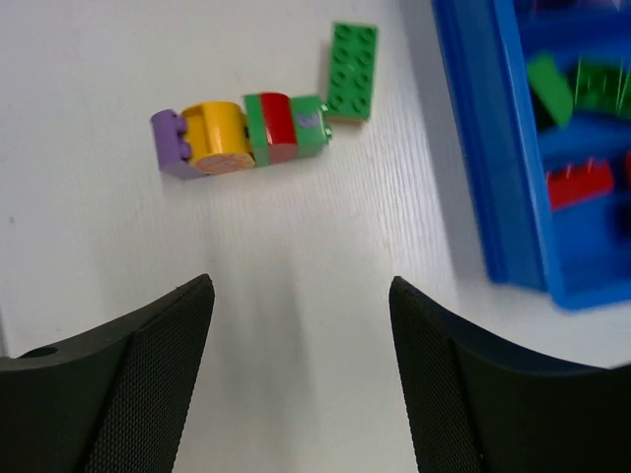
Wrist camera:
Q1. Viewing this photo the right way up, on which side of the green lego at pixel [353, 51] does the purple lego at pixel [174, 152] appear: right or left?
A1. left

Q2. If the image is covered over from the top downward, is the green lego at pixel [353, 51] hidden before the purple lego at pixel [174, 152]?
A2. yes

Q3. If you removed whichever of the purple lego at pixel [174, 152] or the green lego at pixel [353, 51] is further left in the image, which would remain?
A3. the green lego

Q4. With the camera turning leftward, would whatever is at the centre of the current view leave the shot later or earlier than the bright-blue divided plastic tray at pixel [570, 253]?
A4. later

